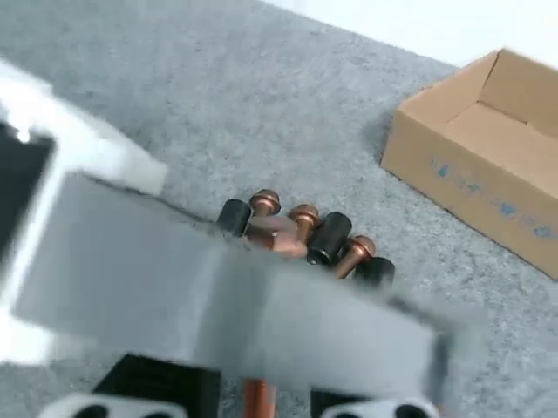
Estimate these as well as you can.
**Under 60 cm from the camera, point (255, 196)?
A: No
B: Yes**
B

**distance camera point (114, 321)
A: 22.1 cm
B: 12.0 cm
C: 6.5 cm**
C

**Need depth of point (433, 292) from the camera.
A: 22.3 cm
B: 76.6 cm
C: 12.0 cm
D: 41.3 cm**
A

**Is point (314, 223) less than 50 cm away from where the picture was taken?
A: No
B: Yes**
B

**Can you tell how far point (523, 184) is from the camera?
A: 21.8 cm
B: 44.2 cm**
A

